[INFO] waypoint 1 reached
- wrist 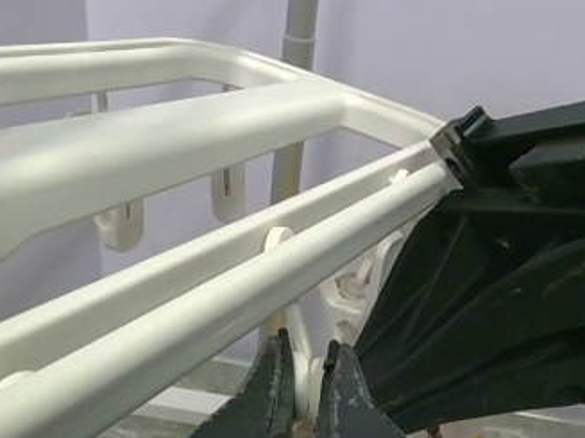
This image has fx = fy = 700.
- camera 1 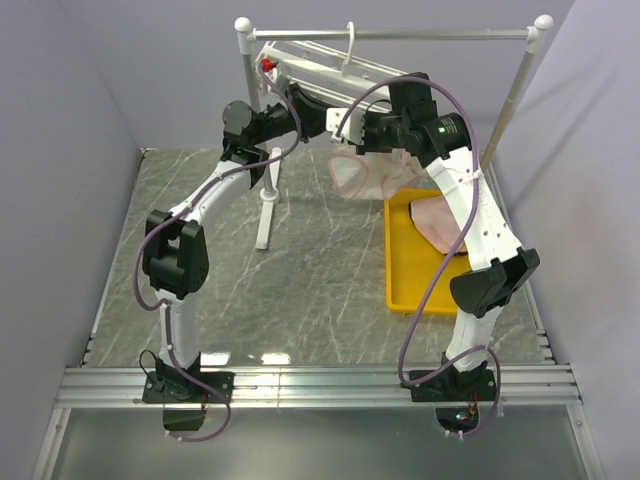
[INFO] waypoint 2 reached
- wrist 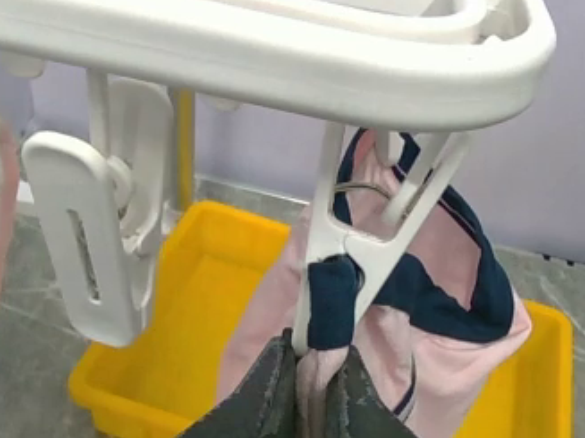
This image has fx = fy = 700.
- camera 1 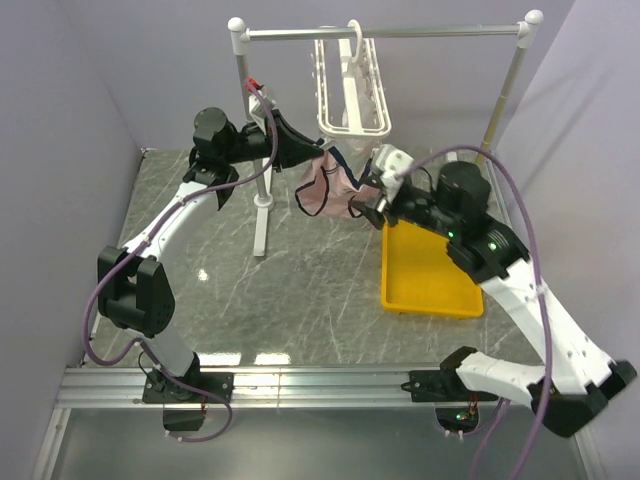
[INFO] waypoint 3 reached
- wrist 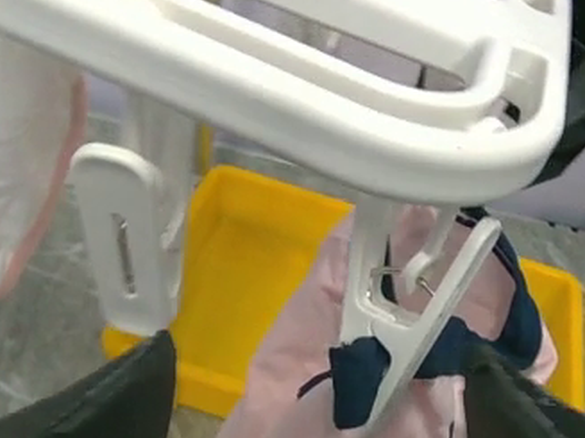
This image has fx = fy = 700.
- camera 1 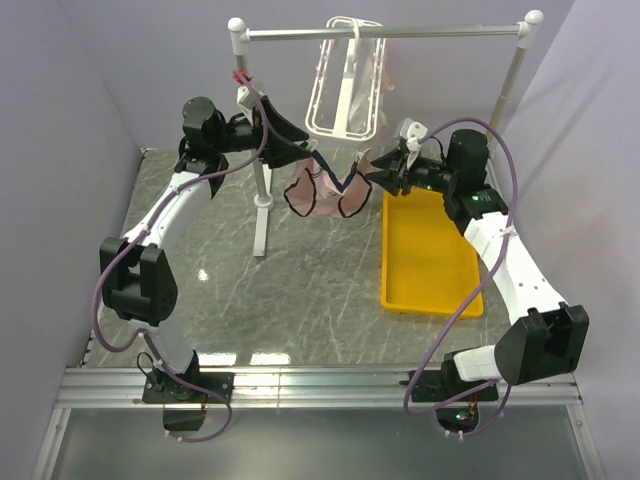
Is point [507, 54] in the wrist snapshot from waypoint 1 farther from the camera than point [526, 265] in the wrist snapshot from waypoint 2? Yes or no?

No.

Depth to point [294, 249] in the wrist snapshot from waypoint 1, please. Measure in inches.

5.8

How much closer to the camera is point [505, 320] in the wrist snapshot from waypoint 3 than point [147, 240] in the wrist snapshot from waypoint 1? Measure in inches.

20.6

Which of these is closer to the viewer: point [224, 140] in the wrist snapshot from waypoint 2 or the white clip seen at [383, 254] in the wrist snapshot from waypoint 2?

white clip seen at [383, 254] in the wrist snapshot from waypoint 2

